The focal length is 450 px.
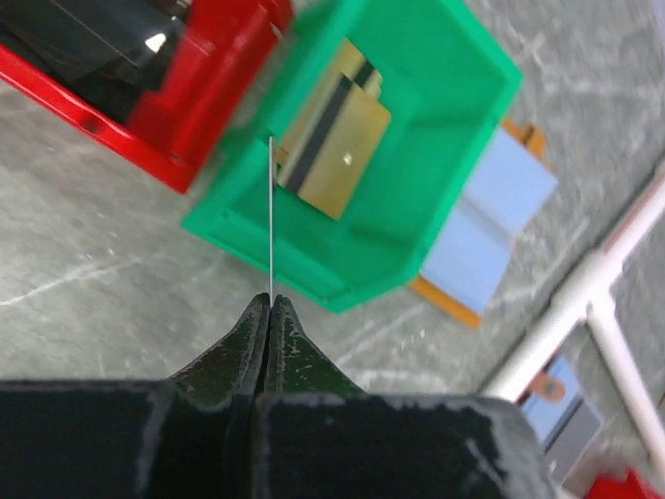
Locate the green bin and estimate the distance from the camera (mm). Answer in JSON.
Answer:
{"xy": [326, 268], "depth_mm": 275}

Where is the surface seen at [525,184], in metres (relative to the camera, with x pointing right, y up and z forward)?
(0.160, 0.054, 0.389)

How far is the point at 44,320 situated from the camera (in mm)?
239

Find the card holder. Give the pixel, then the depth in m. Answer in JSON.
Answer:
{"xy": [578, 425], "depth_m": 0.504}

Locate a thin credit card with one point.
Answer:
(269, 213)

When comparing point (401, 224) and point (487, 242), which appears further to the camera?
point (487, 242)

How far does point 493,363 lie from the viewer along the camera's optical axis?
433 millimetres

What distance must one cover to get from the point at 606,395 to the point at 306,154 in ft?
1.548

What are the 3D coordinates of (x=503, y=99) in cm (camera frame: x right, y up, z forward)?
(10.0, 8.8, 27.3)

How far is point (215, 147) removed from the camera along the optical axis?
9.94 inches

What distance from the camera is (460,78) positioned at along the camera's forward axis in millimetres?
289

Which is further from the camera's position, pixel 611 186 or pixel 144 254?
pixel 611 186

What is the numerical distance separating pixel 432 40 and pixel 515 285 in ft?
0.819

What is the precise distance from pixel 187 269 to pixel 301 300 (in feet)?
0.283

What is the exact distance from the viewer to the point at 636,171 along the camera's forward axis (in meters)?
0.490

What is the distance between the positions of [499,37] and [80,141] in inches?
12.59

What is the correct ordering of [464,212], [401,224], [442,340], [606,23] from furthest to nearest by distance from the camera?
[606,23] → [442,340] → [464,212] → [401,224]

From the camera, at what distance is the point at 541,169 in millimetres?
392

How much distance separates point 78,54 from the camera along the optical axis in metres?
0.221

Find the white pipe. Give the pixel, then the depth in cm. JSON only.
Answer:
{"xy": [604, 279], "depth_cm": 44.6}

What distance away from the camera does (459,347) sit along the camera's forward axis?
408 mm
